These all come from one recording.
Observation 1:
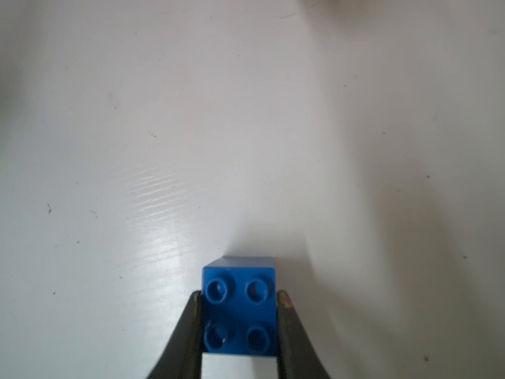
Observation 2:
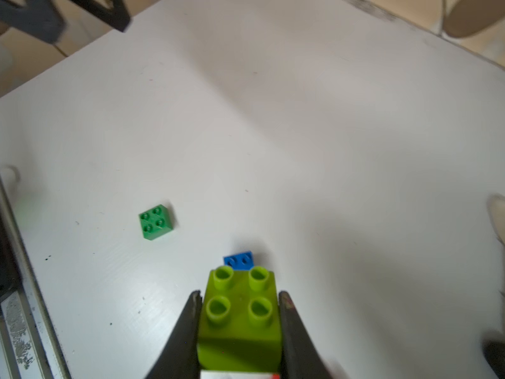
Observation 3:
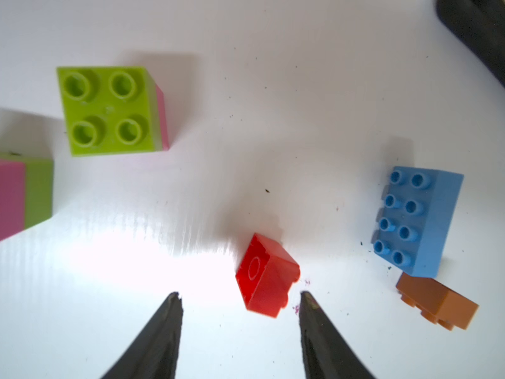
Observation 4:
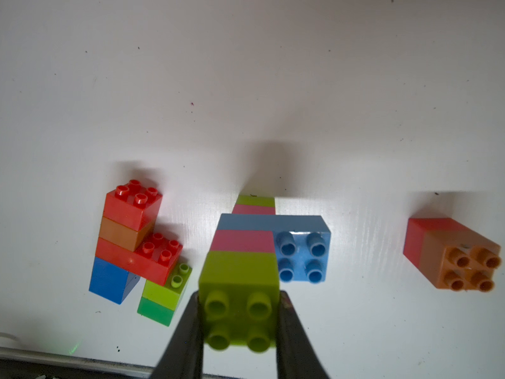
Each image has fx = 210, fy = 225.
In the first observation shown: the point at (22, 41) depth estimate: 15.7 centimeters
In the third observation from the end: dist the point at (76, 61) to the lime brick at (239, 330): 55.2 centimeters
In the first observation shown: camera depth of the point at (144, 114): 14.1 centimeters
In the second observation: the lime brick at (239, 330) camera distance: 8.0 centimeters
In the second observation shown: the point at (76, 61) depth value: 39.8 centimeters
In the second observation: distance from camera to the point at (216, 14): 42.6 centimeters
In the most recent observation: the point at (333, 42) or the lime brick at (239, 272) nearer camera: the lime brick at (239, 272)
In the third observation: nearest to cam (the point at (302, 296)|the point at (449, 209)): the point at (302, 296)
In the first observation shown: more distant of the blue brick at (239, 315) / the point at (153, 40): the point at (153, 40)
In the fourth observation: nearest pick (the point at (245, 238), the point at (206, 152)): the point at (245, 238)
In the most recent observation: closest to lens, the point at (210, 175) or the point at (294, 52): the point at (294, 52)
